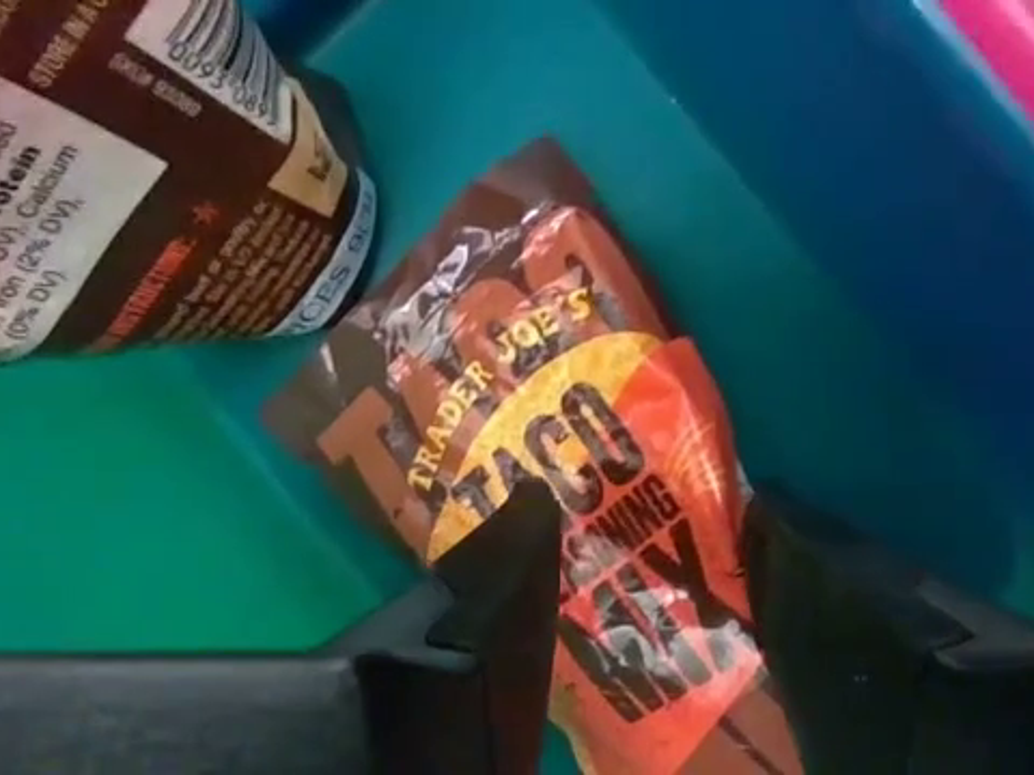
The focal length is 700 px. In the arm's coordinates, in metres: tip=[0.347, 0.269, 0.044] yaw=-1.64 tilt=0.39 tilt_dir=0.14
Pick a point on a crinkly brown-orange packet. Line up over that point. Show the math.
Crinkly brown-orange packet: at (537, 461)
Going straight down, the gripper lands at: (648, 515)
Gap right in the picture: about -0.019 m
Gap up in the picture: about 0.008 m
Picture right, in the arm's axes = (cos(yaw), sin(yaw)) = (cos(-1.64), sin(-1.64)) = (-0.069, -0.998)
Picture up, in the arm's axes = (-sin(yaw), cos(yaw)) = (0.998, -0.069)
Move = gap right * picture right + gap up * picture up = -0.019 * (-0.069, -0.998) + 0.008 * (0.998, -0.069) = (0.009, 0.018) m
Target = tip + move = (0.347, 0.269) + (0.009, 0.018) = (0.356, 0.287) m
Length of the move = sqrt(0.009^2 + 0.018^2) = 0.02012 m
Lined up already (within 0.02 m)? 0.02012 >= 0.02, so no
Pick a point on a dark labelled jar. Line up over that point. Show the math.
Dark labelled jar: at (93, 173)
Going straight down, the gripper lands at: (648, 515)
Gap right in the picture: about -0.062 m
Gap up in the picture: about 0.042 m
Picture right, in the arm's axes = (cos(yaw), sin(yaw)) = (cos(-1.64), sin(-1.64)) = (-0.069, -0.998)
Picture up, in the arm's axes = (-sin(yaw), cos(yaw)) = (0.998, -0.069)
Move = gap right * picture right + gap up * picture up = -0.062 * (-0.069, -0.998) + 0.042 * (0.998, -0.069) = (0.046, 0.059) m
Target = tip + move = (0.347, 0.269) + (0.046, 0.059) = (0.393, 0.328) m
Length of the move = sqrt(0.046^2 + 0.059^2) = 0.075 m
Lined up already (within 0.02 m)? 0.075 >= 0.02, so no
